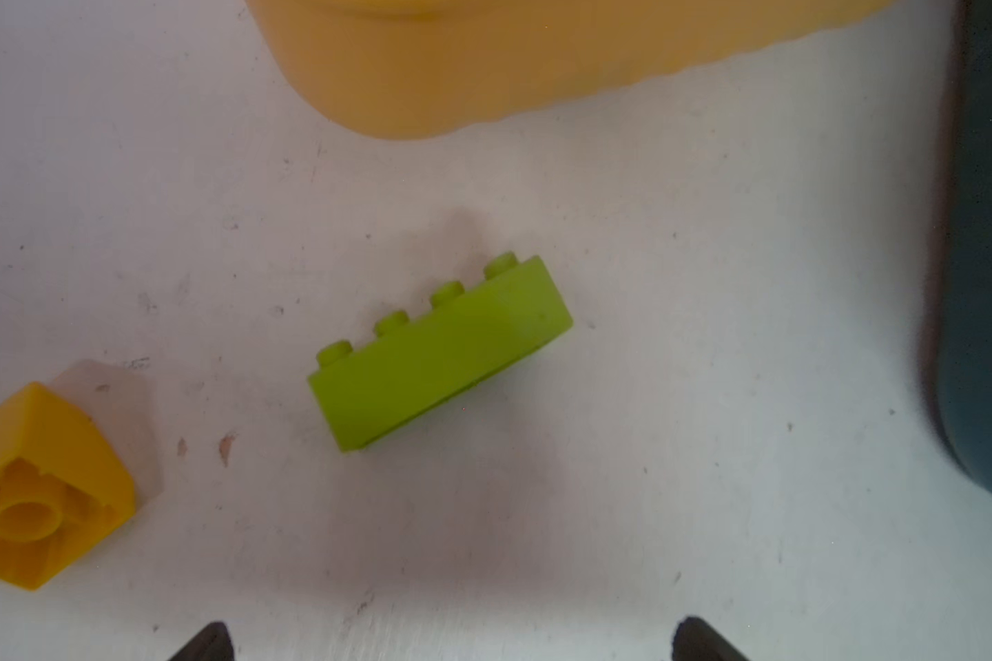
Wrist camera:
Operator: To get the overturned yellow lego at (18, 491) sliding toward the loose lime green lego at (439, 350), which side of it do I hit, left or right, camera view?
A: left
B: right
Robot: A
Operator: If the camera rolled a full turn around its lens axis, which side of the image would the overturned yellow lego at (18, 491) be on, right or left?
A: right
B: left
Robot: B
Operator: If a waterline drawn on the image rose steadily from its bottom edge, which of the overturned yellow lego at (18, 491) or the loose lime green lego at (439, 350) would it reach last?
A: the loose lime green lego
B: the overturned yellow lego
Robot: A
